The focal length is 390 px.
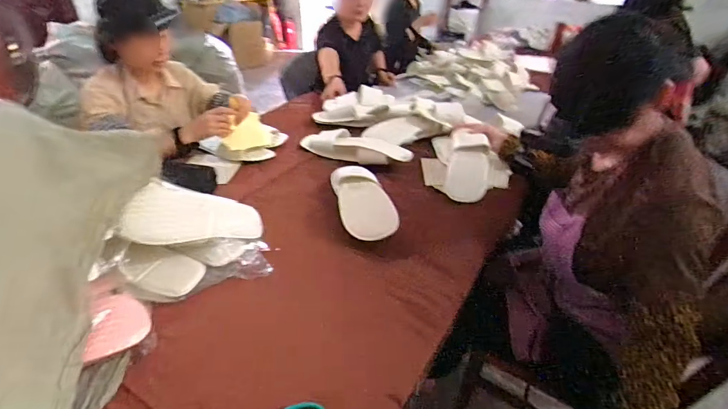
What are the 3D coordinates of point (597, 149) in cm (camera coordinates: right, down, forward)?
(49.2, -11.6, 82.8)

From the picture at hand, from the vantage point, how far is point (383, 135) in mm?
1246

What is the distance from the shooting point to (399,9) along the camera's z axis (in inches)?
100.82

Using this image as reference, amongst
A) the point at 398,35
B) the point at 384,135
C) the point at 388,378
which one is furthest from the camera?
the point at 398,35

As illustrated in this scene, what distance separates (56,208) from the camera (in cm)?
62.9

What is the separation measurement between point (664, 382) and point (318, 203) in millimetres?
743

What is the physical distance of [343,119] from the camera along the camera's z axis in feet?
4.52

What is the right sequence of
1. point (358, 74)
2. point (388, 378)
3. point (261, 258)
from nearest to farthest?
1. point (388, 378)
2. point (261, 258)
3. point (358, 74)

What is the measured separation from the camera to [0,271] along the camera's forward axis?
0.54 meters

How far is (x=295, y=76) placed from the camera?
2276 millimetres

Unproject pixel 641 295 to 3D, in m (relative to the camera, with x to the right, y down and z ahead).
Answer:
(0.493, 0.162, 0.697)

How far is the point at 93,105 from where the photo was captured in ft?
3.82

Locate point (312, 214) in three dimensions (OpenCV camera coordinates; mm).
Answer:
(-121, 23, 918)

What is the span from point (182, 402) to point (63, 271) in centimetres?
27.3

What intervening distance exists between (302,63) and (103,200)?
5.885ft

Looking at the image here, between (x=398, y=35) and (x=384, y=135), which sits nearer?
(x=384, y=135)

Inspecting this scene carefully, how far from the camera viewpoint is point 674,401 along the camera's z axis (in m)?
0.67

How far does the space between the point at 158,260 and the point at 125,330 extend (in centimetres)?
17.1

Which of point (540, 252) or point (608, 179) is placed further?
point (540, 252)

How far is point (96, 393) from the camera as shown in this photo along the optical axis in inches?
21.93

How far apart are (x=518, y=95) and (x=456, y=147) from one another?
110.5 centimetres

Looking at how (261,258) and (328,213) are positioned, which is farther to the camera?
(328,213)

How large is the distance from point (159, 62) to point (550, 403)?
147.3 centimetres
